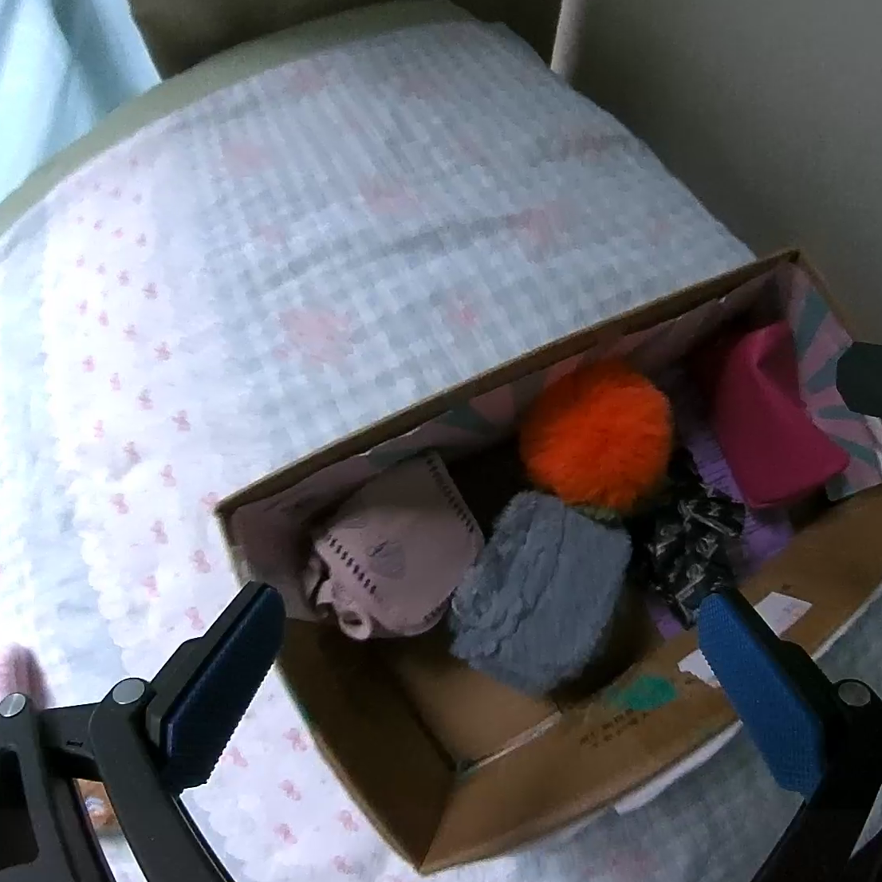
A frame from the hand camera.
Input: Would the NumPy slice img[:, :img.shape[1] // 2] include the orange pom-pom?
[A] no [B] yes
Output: A
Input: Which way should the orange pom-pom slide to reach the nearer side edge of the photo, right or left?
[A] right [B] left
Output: A
